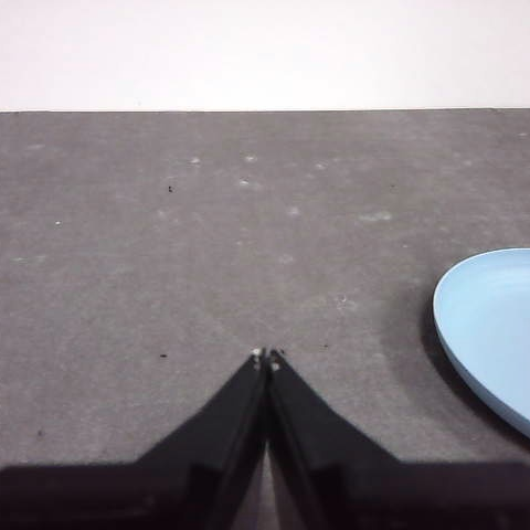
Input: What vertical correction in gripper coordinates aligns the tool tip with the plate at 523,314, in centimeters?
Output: Move the gripper 7.8 centimeters down.
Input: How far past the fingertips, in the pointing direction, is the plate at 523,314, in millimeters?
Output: Estimated 192 millimeters.
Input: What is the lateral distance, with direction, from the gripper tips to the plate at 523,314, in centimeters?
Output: Best guess: 17.4 centimeters right.
